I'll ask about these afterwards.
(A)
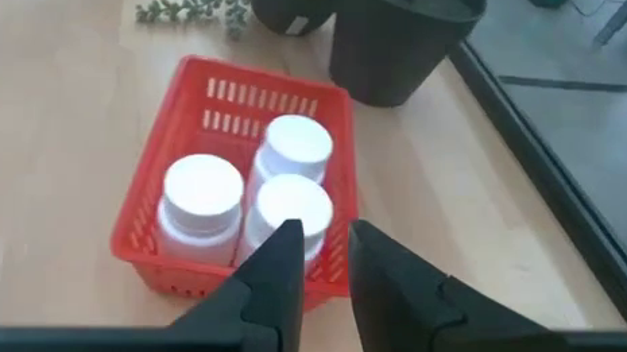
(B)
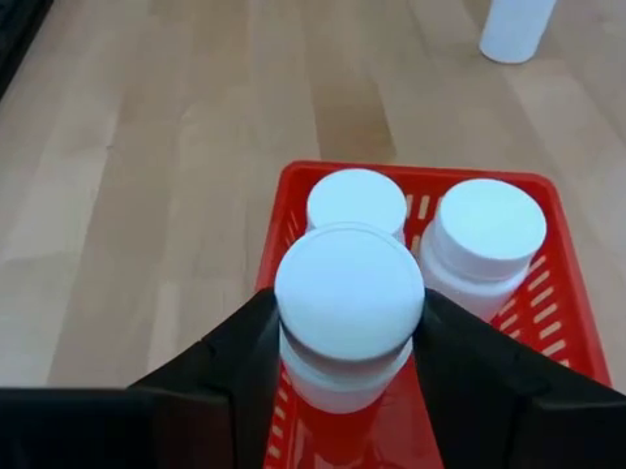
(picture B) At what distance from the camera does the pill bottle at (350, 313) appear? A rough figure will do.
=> Depth: 102 mm.
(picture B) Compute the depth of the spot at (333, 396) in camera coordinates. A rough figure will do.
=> 115 mm, roughly.
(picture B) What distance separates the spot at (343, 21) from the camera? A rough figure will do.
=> Its depth is about 369 mm.
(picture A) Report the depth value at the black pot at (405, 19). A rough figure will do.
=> Around 318 mm.
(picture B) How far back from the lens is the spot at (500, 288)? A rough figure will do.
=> Roughly 155 mm.
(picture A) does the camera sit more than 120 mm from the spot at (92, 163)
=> Yes
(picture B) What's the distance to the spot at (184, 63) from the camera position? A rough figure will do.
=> 342 mm from the camera.
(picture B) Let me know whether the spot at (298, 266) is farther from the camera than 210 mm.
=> No
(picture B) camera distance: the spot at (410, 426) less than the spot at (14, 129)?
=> Yes
